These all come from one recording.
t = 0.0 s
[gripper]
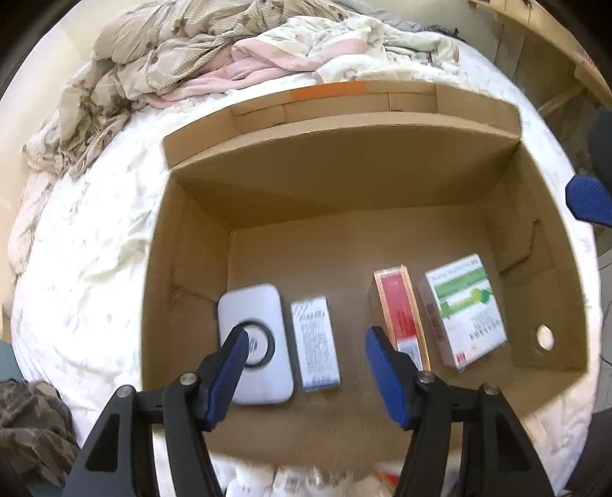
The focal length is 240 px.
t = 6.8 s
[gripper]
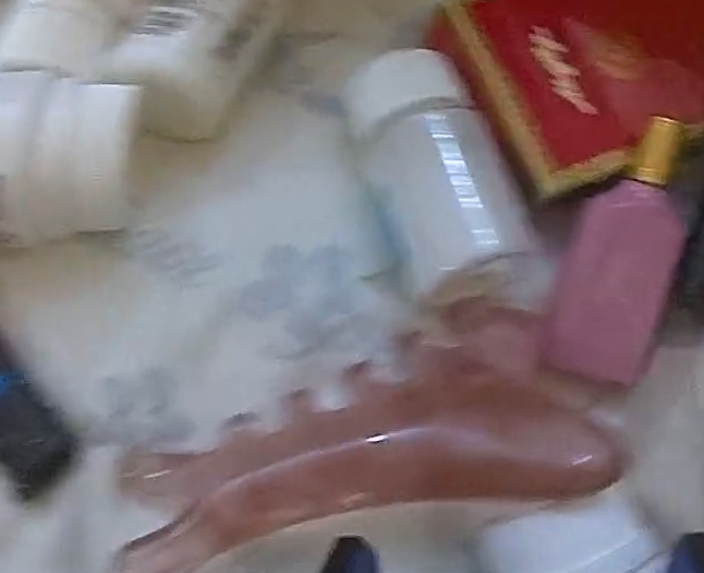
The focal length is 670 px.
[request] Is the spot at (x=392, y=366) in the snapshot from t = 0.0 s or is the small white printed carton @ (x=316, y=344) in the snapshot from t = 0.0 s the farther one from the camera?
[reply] The small white printed carton @ (x=316, y=344) in the snapshot from t = 0.0 s, I'd say.
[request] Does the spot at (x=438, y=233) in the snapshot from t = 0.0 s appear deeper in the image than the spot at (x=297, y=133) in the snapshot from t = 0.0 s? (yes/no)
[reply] yes
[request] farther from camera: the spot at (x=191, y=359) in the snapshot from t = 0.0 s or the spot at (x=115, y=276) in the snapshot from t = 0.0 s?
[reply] The spot at (x=115, y=276) in the snapshot from t = 0.0 s, I'd say.
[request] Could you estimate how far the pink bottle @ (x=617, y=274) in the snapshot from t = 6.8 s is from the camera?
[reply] About 138 millimeters from the camera.
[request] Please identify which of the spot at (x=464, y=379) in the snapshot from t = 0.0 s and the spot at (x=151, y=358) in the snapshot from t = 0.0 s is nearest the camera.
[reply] The spot at (x=151, y=358) in the snapshot from t = 0.0 s is nearer the lens.
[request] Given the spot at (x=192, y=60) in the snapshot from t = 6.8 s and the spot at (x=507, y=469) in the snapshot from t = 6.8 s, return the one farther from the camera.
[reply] The spot at (x=192, y=60) in the snapshot from t = 6.8 s sits farther back.
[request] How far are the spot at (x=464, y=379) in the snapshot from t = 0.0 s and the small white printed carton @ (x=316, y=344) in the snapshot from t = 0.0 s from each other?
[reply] I'd say 138 millimeters.
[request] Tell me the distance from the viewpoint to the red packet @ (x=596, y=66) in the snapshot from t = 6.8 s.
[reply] Roughly 145 millimeters.
